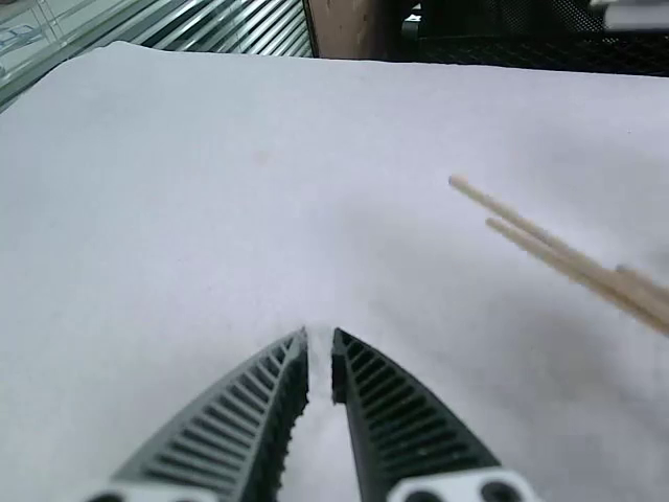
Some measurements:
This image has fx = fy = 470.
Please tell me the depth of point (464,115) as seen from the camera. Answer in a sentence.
Seen from the camera, point (464,115) lies at a depth of 0.363 metres.

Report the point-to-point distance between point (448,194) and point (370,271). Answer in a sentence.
Point (370,271) lies at a distance from point (448,194) of about 0.081 metres.

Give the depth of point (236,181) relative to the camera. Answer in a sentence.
The distance from the camera to point (236,181) is 0.334 metres.

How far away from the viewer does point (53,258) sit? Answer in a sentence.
The picture puts point (53,258) at a depth of 0.297 metres.

